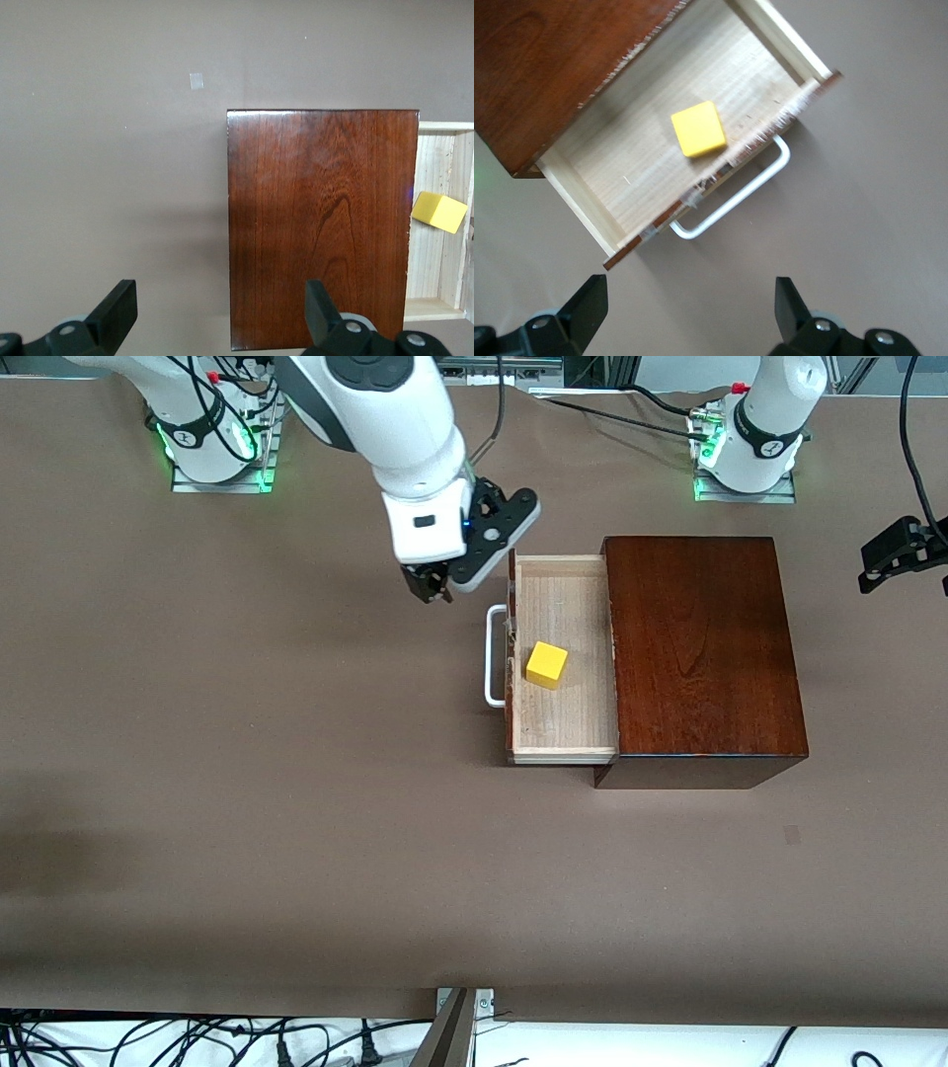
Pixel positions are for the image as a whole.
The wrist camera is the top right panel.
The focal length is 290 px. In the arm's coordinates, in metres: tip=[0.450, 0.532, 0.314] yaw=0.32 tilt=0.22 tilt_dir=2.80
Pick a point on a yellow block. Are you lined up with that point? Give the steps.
Yellow block: at (698, 128)
Going straight down, the gripper lands at: (737, 217)
Offset right in the image ≈ -0.029 m
Offset up in the image ≈ 0.117 m
Image right, in the arm's axes = (cos(yaw), sin(yaw)) = (cos(0.32), sin(0.32)) = (0.949, 0.315)
Image up, in the arm's axes = (-sin(yaw), cos(yaw)) = (-0.315, 0.949)
Move = offset right × image right + offset up × image up = -0.029 × (0.949, 0.315) + 0.117 × (-0.315, 0.949) = (-0.064, 0.102) m
Goal = tip + move = (0.450, 0.532) + (-0.064, 0.102) = (0.386, 0.634) m
Length of the move = √((-0.064)² + 0.102²) = 0.120 m
Lined up (within 0.02 m)? 0.120 ≥ 0.02, so no
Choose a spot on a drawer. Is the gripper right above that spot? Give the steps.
Drawer: at (652, 171)
Going straight down, the gripper lands at: (737, 217)
Offset right in the image ≈ -0.102 m
Offset up in the image ≈ 0.075 m
Image right, in the arm's axes = (cos(yaw), sin(yaw)) = (cos(0.32), sin(0.32)) = (0.949, 0.315)
Image up, in the arm's axes = (-sin(yaw), cos(yaw)) = (-0.315, 0.949)
Move = offset right × image right + offset up × image up = -0.102 × (0.949, 0.315) + 0.075 × (-0.315, 0.949) = (-0.120, 0.039) m
Goal = tip + move = (0.450, 0.532) + (-0.120, 0.039) = (0.330, 0.571) m
Length of the move = √((-0.120)² + 0.039²) = 0.126 m
Lined up (within 0.02 m)? 0.126 ≥ 0.02, so no
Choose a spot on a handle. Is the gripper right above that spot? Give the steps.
Handle: at (735, 198)
Going straight down, the gripper lands at: (737, 217)
Offset right in the image ≈ 0.010 m
Offset up in the image ≈ 0.039 m
Image right, in the arm's axes = (cos(yaw), sin(yaw)) = (cos(0.32), sin(0.32)) = (0.949, 0.315)
Image up, in the arm's axes = (-sin(yaw), cos(yaw)) = (-0.315, 0.949)
Move = offset right × image right + offset up × image up = 0.010 × (0.949, 0.315) + 0.039 × (-0.315, 0.949) = (-0.003, 0.040) m
Goal = tip + move = (0.450, 0.532) + (-0.003, 0.040) = (0.447, 0.572) m
Length of the move = √((-0.003)² + 0.040²) = 0.040 m
Lined up (within 0.02 m)? 0.040 ≥ 0.02, so no
